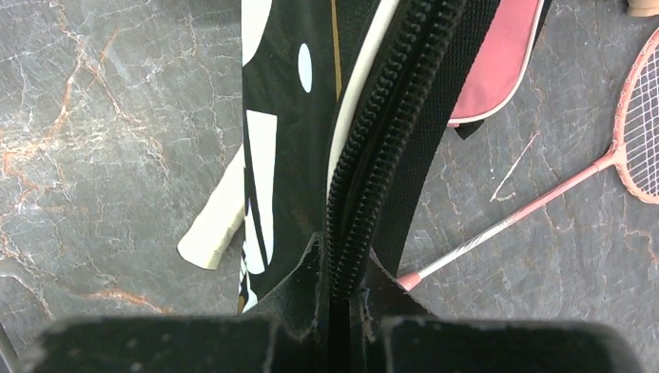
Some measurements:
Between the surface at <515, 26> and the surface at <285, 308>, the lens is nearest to the surface at <285, 308>.
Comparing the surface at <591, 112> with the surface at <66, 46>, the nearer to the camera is the surface at <66, 46>.
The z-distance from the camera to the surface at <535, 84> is 31.7 cm.
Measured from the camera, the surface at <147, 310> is 29.9 cm away.
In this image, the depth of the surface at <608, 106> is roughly 34.2 cm.
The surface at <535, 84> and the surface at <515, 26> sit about 7.7 cm from each other.
